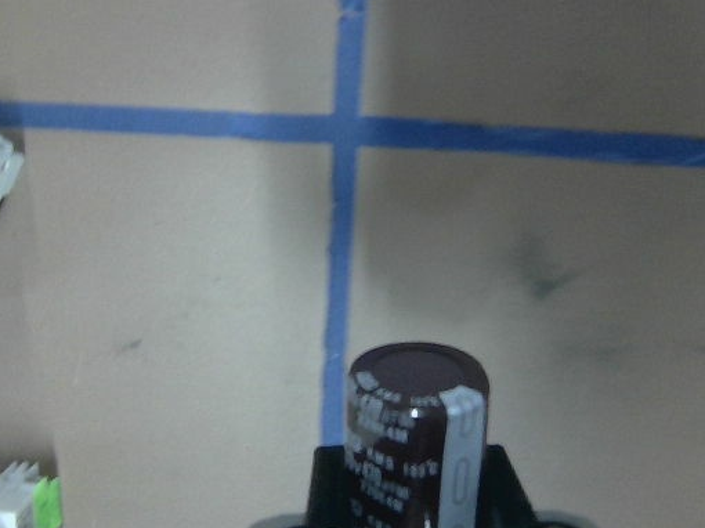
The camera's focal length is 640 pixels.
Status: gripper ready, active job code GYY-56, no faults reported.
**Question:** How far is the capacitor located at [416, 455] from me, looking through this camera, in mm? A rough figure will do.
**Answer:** Roughly 126 mm.

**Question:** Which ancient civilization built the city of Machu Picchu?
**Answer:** Machu Picchu was built by the Inca.

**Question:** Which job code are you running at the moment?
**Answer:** The active job code is GYY-56.

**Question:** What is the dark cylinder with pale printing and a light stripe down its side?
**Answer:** It's an electrolytic capacitor.

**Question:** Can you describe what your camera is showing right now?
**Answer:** I see a dark cylindrical capacitor close to the camera, above a pale surface marked with crossing strips of blue tape, with parts of other objects at the left edge.

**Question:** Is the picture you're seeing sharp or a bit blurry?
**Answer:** A bit blurry.

